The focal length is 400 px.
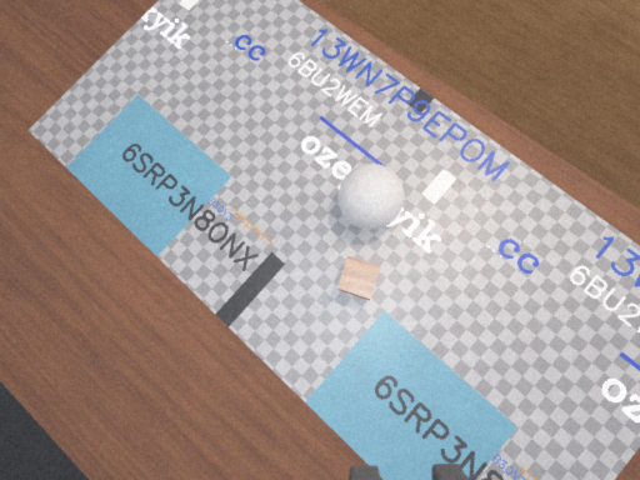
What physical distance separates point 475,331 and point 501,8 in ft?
1.882

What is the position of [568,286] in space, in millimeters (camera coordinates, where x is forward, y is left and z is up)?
(351, -217, -41)

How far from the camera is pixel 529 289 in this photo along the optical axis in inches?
13.92

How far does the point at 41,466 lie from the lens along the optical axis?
114.6cm

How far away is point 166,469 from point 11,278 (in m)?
0.244

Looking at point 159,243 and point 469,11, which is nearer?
point 159,243

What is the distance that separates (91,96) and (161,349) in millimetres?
281

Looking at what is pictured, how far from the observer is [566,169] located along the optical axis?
1.218ft

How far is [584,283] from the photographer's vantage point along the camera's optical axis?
0.350 meters

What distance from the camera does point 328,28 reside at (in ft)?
1.385

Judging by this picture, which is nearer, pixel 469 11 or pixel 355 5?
pixel 469 11

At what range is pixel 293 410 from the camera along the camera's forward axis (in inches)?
13.91

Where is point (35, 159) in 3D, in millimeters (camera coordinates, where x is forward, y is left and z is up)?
(426, 302, 86)

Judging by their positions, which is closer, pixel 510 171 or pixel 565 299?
pixel 565 299

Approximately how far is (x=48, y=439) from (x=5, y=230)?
3.463ft

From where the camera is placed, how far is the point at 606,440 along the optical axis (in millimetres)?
326

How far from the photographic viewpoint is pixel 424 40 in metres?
0.846
